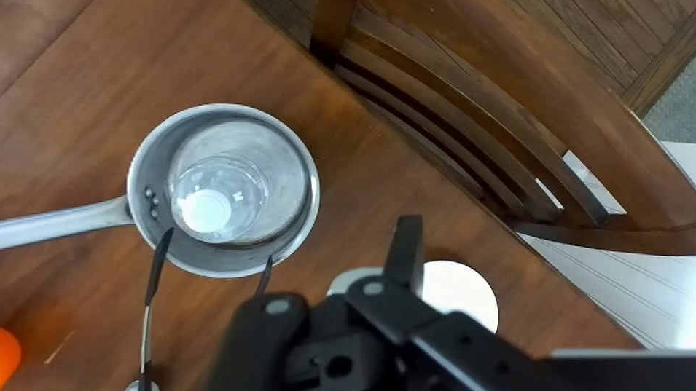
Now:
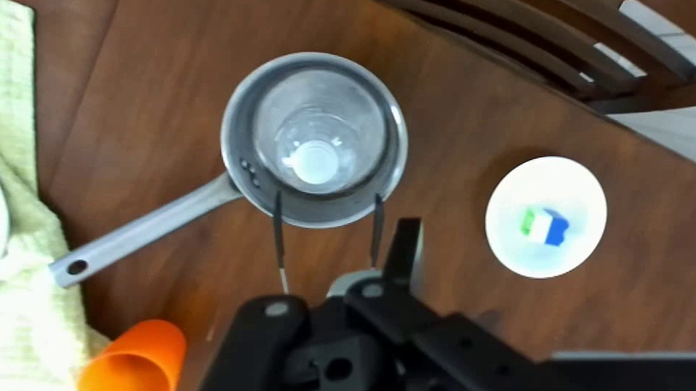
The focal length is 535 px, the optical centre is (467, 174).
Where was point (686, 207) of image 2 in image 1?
[578, 345]
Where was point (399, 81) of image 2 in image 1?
[332, 154]
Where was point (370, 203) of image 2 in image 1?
[262, 263]
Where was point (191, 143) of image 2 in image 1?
[105, 159]
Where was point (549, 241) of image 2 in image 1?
hidden
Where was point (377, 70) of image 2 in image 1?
[313, 138]
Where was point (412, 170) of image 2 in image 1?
[321, 241]
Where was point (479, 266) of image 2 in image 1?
hidden
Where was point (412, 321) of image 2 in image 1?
on the gripper
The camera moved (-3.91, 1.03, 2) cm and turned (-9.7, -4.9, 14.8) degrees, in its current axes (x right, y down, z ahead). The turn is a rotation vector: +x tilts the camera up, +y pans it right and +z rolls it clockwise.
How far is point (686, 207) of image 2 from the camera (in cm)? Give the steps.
Same point in image 1: (578, 345)
Lens distortion: small
With the camera's turn undone = (578, 345) rotated by (9.7, 4.9, -14.8) degrees = (650, 214)
Parallax in x = 650 - 686 = -36 px
Pixels from centre = 650 - 467 = 183 px
Depth = (focal length × move right - pixels from centre × move ahead) / parallax = (535 × (-3.91) - 183 × 2) / (-36) = (-2091.85 - 366) / (-36) = -2457.85 / (-36) = 68.3 cm
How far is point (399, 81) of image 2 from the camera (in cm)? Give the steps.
Same point in image 1: (332, 154)
Lens distortion: small
With the camera's turn undone = (332, 154) rotated by (9.7, 4.9, -14.8) degrees = (365, 94)
Parallax in x = 365 - 399 = -34 px
Pixels from centre = 365 - 467 = -102 px
Depth = (focal length × move right - pixels from centre × move ahead) / parallax = (535 × (-3.91) - (-102) × 2) / (-34) = (-2091.85 - (-204)) / (-34) = -1887.85 / (-34) = 55.5 cm
